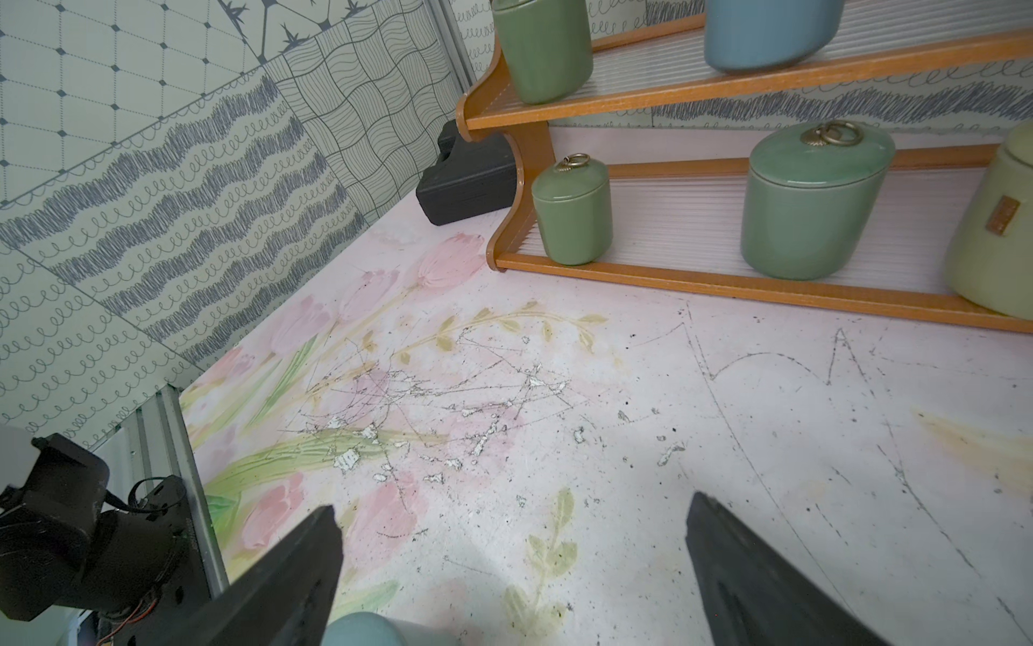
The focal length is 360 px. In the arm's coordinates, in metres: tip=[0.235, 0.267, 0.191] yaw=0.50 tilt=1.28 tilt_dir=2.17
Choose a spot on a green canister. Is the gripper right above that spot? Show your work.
Green canister: at (819, 167)
Spot straight below the gripper: (604, 630)
Error right in the image ≈ 0.192 m
Error up in the image ≈ 0.203 m
Image right, in the arm's axes = (cos(yaw), sin(yaw)) = (cos(0.50), sin(0.50)) = (0.878, 0.479)
Image up, in the arm's axes = (-sin(yaw), cos(yaw)) = (-0.479, 0.878)
Move = error right × image right + error up × image up = 0.192 × (0.878, 0.479) + 0.203 × (-0.479, 0.878) = (0.071, 0.270) m
Target = tip + move = (0.235, 0.267) + (0.071, 0.270) = (0.306, 0.537) m
Distance to move = √(0.071² + 0.270²) = 0.279 m
Lined up (within 0.02 m)? 0.279 ≥ 0.02, so no
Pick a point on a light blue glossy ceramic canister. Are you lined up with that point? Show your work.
Light blue glossy ceramic canister: at (758, 34)
Spot straight below the gripper: (604, 630)
Error right in the image ≈ 0.159 m
Error up in the image ≈ 0.233 m
Image right, in the arm's axes = (cos(yaw), sin(yaw)) = (cos(0.50), sin(0.50)) = (0.878, 0.479)
Image up, in the arm's axes = (-sin(yaw), cos(yaw)) = (-0.479, 0.878)
Move = error right × image right + error up × image up = 0.159 × (0.878, 0.479) + 0.233 × (-0.479, 0.878) = (0.028, 0.281) m
Target = tip + move = (0.235, 0.267) + (0.028, 0.281) = (0.263, 0.548) m
Distance to move = √(0.028² + 0.281²) = 0.282 m
Lined up (within 0.02 m)? 0.282 ≥ 0.02, so no
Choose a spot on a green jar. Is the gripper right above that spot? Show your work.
Green jar: at (543, 30)
Spot straight below the gripper: (604, 630)
Error right in the image ≈ 0.038 m, after correcting for the viewing angle (in raw pixels, the point is left of the landing spot)
Error up in the image ≈ 0.315 m
Image right, in the arm's axes = (cos(yaw), sin(yaw)) = (cos(0.50), sin(0.50)) = (0.878, 0.479)
Image up, in the arm's axes = (-sin(yaw), cos(yaw)) = (-0.479, 0.878)
Move = error right × image right + error up × image up = 0.038 × (0.878, 0.479) + 0.315 × (-0.479, 0.878) = (-0.118, 0.295) m
Target = tip + move = (0.235, 0.267) + (-0.118, 0.295) = (0.117, 0.562) m
Distance to move = √((-0.118)² + 0.295²) = 0.318 m
Lined up (within 0.02 m)? 0.318 ≥ 0.02, so no
